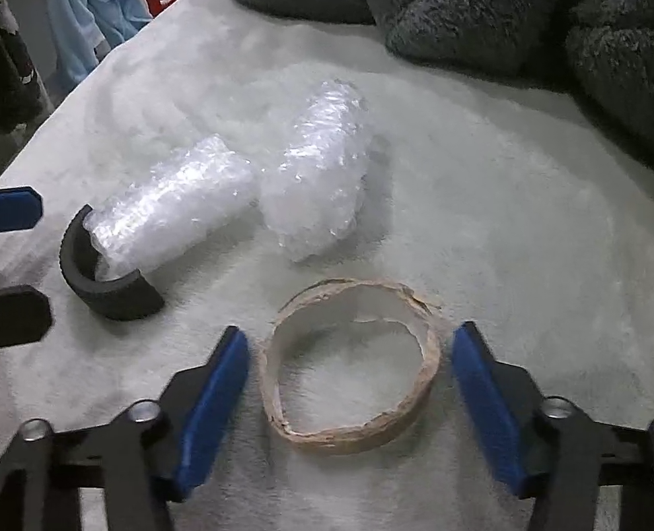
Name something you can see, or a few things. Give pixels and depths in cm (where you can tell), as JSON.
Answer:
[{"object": "bed", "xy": [549, 200], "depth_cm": 15.1}, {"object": "cardboard ring", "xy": [352, 366]}]

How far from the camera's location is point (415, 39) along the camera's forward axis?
20.9 centimetres

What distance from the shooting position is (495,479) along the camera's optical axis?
9.5cm

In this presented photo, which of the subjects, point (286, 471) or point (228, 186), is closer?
point (286, 471)

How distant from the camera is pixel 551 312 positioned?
123mm

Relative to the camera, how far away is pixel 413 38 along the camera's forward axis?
209 millimetres

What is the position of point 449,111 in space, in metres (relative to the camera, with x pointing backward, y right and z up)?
(-0.188, 0.062, 0.077)

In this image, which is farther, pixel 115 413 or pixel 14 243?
pixel 14 243

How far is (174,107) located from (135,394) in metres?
0.159

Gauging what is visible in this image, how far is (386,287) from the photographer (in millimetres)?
115

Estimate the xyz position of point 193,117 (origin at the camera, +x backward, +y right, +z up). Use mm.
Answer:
(-197, -72, 77)

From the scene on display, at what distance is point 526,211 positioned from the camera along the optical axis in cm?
14.8

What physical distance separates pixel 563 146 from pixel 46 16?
122.6 centimetres

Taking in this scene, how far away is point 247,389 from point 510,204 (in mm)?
121

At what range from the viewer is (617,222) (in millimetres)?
142

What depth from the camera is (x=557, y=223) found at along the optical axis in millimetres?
144

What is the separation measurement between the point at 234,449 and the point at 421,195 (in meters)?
0.114

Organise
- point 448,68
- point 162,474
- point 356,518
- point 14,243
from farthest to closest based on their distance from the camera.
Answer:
1. point 448,68
2. point 14,243
3. point 356,518
4. point 162,474
